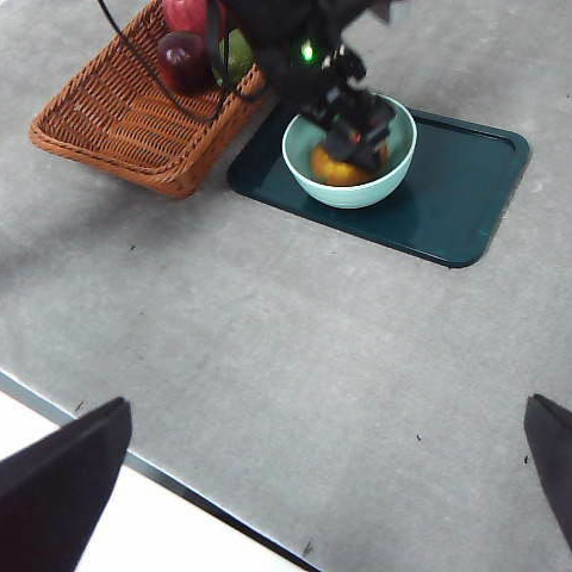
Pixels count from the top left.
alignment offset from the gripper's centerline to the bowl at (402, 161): right: 0.07 meters, up: 0.00 meters
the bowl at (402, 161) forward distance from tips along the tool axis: 0.38 meters
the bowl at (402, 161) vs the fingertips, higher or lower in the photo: higher
